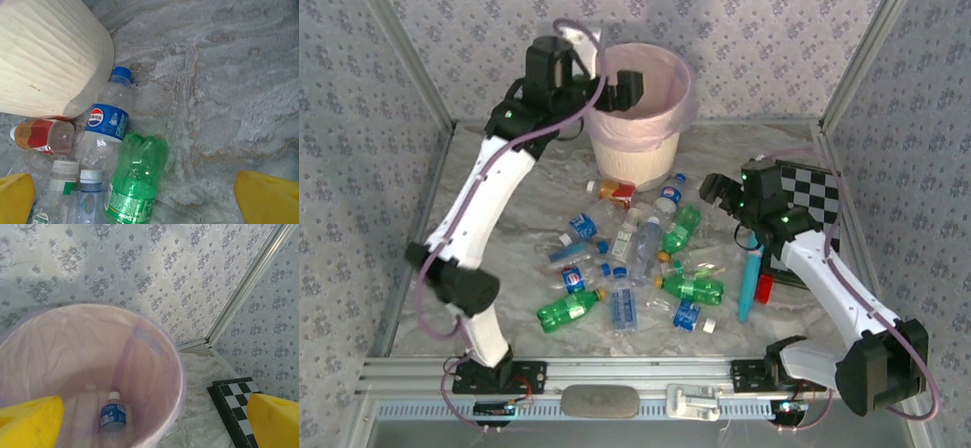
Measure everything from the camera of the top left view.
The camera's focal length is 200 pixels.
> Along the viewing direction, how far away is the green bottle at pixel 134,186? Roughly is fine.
Depth: 23 cm.
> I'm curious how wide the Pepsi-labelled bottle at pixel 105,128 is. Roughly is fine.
It measures about 5 cm.
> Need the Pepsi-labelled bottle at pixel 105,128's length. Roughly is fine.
16 cm end to end.
